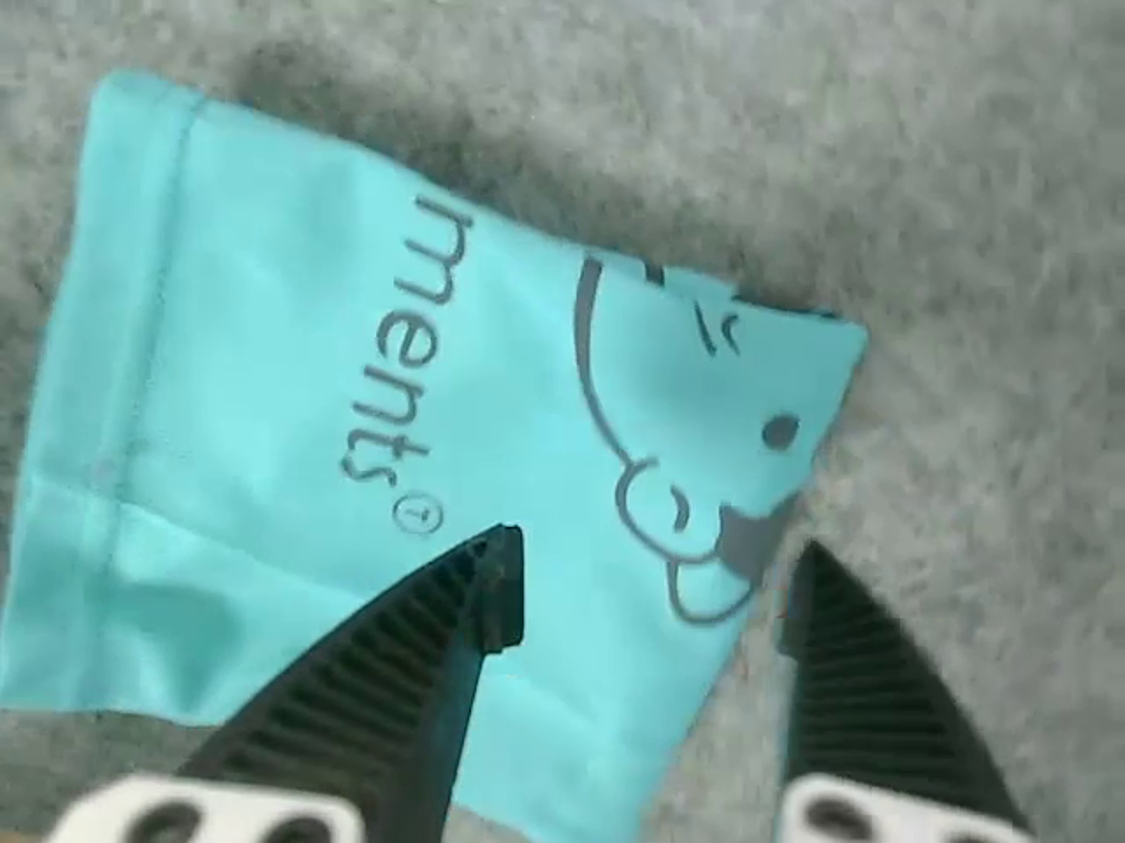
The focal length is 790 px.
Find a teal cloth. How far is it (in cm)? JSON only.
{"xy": [352, 352], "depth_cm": 18.7}
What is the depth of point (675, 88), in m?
0.177
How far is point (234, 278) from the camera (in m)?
0.180
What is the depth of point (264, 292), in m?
0.181
